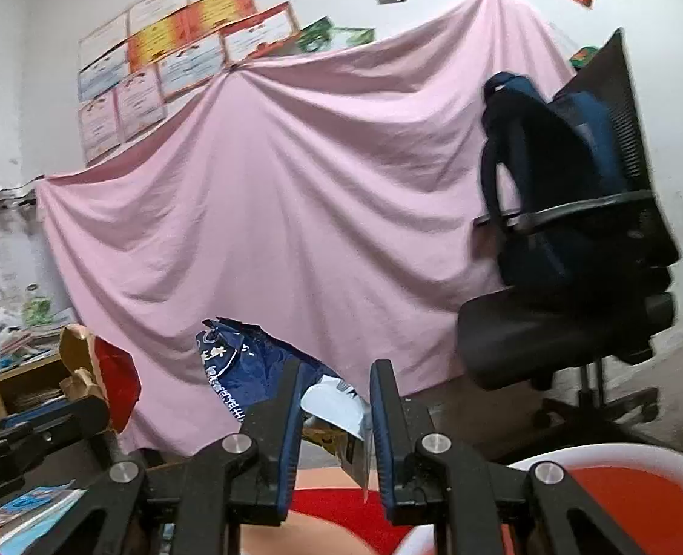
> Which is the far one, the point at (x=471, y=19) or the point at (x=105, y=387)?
It would be the point at (x=471, y=19).
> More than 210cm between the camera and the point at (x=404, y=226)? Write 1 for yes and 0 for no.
0
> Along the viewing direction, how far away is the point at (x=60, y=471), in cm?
Its depth is about 98.2cm.
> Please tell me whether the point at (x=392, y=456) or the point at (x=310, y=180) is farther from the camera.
The point at (x=310, y=180) lies farther out.
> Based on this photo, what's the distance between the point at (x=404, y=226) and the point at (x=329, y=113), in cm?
I get 40.4cm.
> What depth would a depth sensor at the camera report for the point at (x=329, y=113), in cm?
Looks like 103.4cm.
